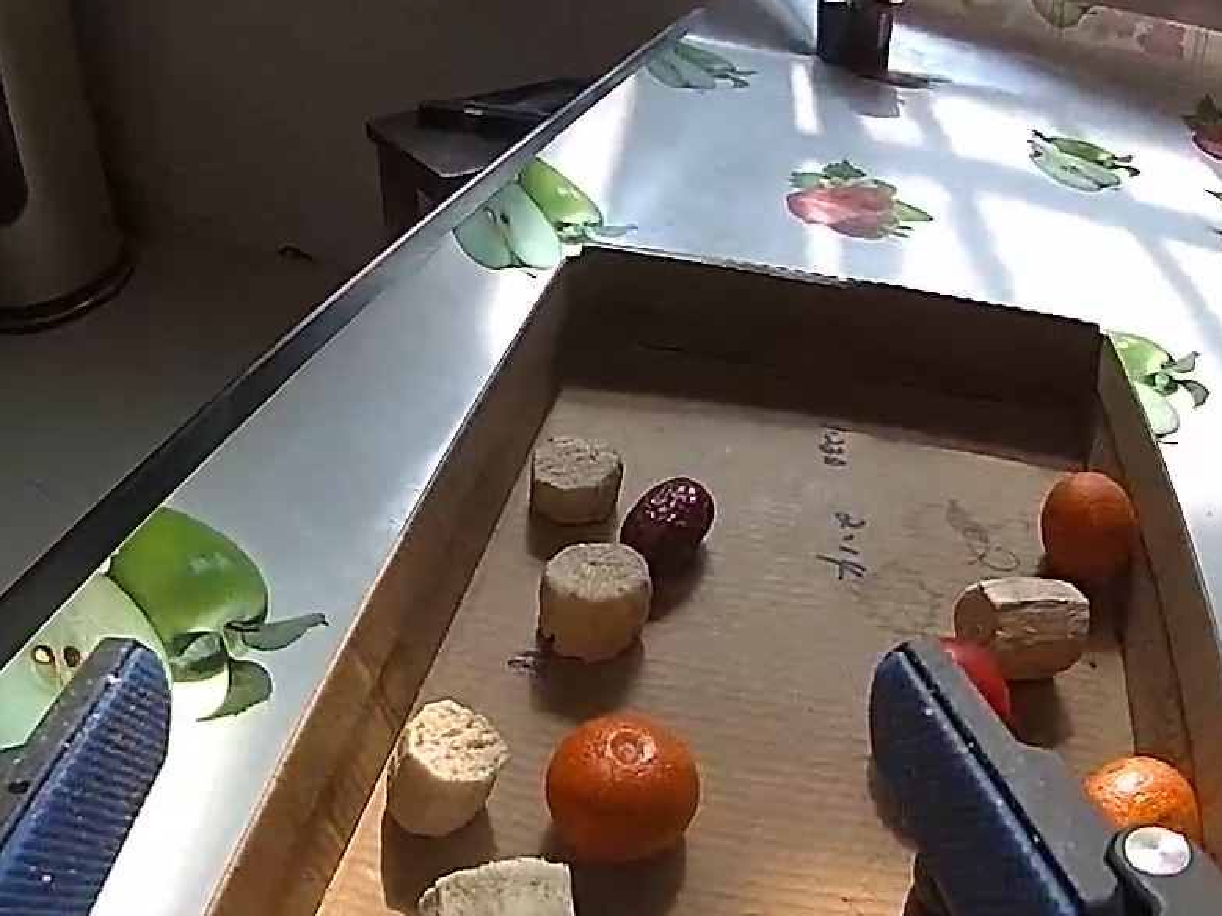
Would the beige chunk at (600, 585) go between two walls 1cm apart? Return a boolean.
false
Can you measure the orange at (617, 785) to the shallow brown cardboard tray at (879, 444) (centimetres)? Roughly is fine.
17
